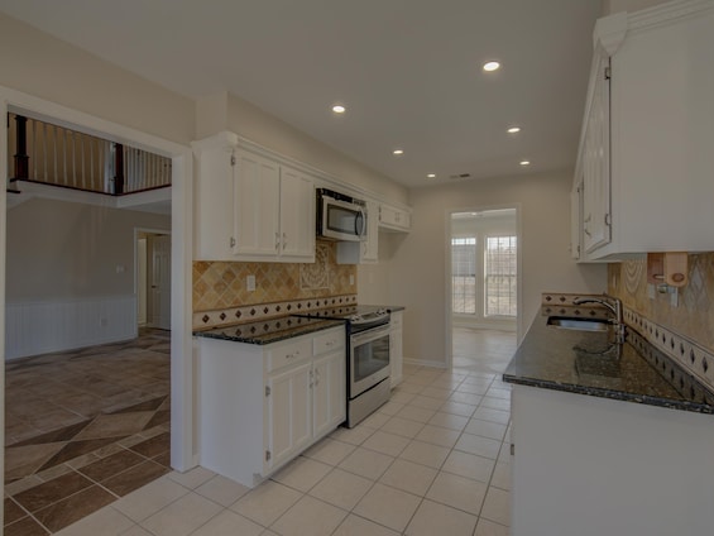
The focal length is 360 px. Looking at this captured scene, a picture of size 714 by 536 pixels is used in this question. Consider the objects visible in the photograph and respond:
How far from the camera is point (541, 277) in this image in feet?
14.2

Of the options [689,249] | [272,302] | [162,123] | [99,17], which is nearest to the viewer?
[689,249]

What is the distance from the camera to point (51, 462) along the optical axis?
2623 millimetres

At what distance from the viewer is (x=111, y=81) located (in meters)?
2.16

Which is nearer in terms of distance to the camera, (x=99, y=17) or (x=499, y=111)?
(x=99, y=17)

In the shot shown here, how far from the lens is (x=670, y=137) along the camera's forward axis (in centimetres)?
116

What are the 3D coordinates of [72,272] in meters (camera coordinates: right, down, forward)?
(-4.84, 0.08, 6.22)

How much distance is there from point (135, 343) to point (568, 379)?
7153mm

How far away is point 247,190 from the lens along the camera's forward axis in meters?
2.58

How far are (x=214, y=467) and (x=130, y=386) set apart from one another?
244 centimetres

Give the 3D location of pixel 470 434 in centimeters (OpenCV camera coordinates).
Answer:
(95, 139, 298)

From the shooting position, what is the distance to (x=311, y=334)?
266 centimetres

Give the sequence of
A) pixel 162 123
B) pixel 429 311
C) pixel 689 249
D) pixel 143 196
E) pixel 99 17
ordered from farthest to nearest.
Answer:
pixel 143 196 > pixel 429 311 > pixel 162 123 > pixel 99 17 > pixel 689 249

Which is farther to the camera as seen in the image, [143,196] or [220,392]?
[143,196]

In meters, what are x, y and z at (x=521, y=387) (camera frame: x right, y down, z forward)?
(0.70, 0.51, 1.51)

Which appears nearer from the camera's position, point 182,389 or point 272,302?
point 182,389

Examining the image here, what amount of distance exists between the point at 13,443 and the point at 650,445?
4.14m

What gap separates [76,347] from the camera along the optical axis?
6.15 m

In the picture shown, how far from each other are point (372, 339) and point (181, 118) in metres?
2.35

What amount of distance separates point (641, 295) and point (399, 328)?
7.38 ft

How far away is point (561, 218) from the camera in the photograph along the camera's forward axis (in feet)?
13.9

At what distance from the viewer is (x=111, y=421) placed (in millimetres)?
3315

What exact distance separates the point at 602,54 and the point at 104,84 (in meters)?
2.53
